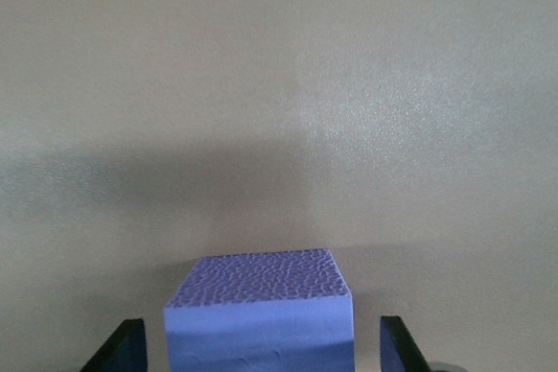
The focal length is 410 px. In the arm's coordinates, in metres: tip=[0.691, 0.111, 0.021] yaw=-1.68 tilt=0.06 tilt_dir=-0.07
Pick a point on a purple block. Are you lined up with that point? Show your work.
Purple block: pixel (260, 345)
Where the gripper would land: (263, 325)
Gap right in the picture: about 0.001 m
Gap up in the picture: about 0.007 m, ignoring height (the point only appears below the landing spot because of the viewpoint)
Picture right, in the arm's axes = (cos(yaw), sin(yaw)) = (cos(-1.68), sin(-1.68)) = (-0.109, -0.994)
Picture up, in the arm's axes = (-sin(yaw), cos(yaw)) = (0.994, -0.109)
Move = gap right * picture right + gap up * picture up = 0.001 * (-0.109, -0.994) + 0.007 * (0.994, -0.109) = (0.007, -0.002) m
Target = tip + move = (0.691, 0.111) + (0.007, -0.002) = (0.698, 0.109) m
Distance to move = sqrt(0.007^2 + (-0.002)^2) = 0.007 m
Lined up (within 0.02 m)? 0.007 < 0.02, so yes
